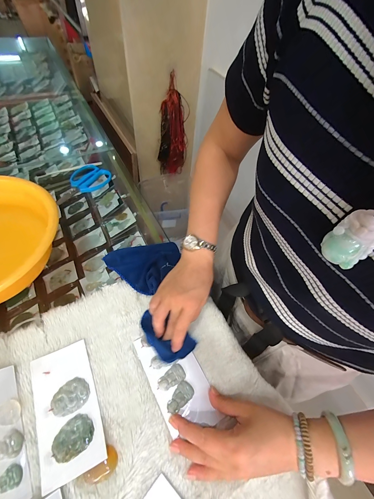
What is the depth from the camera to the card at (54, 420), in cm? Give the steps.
Edge pixels: (64, 347), (76, 478)
Actual size parallel to the image plane ≈ 18.0 cm
Size in the image = √((76 − 64)² + (478 − 347)²) = 132 px
Focal length ≈ 220 px
Depth = focal length × actual size / size in the image = 220 × 18.0 / 132 = 30.0 cm
